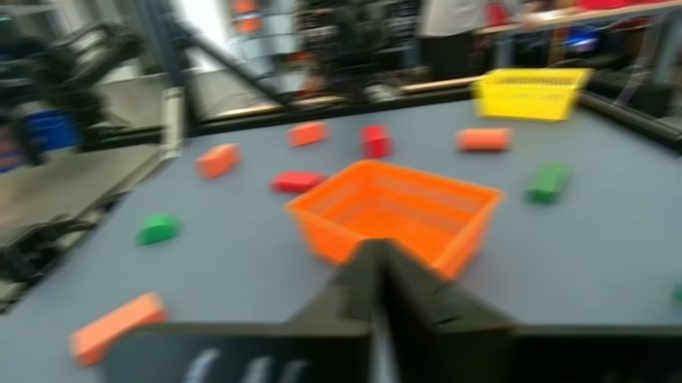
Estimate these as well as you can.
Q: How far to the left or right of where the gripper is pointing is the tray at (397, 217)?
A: Roughly 0.045 m to the right.
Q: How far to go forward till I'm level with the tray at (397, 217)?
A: Roughly 0.227 m.
